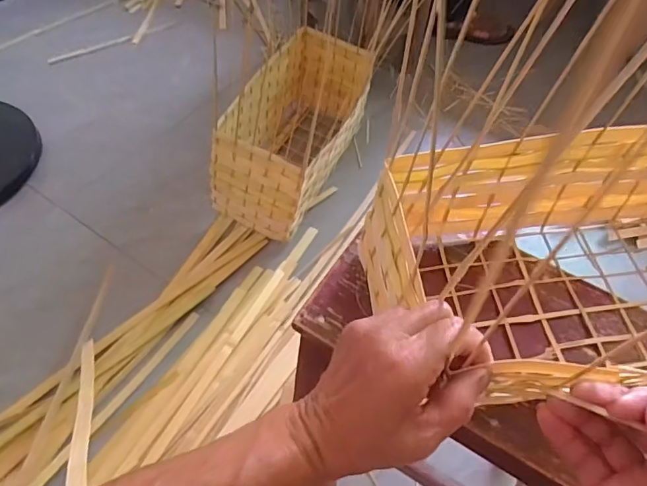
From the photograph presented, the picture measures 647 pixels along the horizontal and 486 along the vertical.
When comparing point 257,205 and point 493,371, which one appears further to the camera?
point 257,205

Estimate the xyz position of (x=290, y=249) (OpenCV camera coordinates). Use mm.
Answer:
(-66, 14, 978)

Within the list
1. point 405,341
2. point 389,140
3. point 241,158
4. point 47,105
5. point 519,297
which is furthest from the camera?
point 389,140

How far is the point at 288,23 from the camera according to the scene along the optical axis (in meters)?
1.456

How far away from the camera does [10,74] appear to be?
1.372m

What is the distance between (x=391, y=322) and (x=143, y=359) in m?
0.633

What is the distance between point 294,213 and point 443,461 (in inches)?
19.20

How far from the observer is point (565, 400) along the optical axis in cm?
29.6

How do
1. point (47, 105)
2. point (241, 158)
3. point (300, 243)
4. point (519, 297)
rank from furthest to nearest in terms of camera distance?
point (47, 105)
point (300, 243)
point (241, 158)
point (519, 297)

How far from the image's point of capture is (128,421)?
0.744m

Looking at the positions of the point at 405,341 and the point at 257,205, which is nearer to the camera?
the point at 405,341

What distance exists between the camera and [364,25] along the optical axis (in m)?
1.057

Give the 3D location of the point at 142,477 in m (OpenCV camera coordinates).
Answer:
(-0.100, 0.129, 0.266)

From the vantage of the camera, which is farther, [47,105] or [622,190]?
[47,105]

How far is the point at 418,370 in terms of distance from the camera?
27.3 centimetres

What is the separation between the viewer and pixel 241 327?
0.851 meters

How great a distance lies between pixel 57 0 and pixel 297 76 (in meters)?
0.855

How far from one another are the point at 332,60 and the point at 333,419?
992mm

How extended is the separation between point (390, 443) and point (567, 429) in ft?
0.384

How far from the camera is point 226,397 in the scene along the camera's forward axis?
77.1cm

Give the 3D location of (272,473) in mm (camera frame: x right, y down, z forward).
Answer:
(-29, 131, 275)

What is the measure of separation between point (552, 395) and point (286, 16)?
1.436 m

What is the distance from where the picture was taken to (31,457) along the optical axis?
2.217 feet
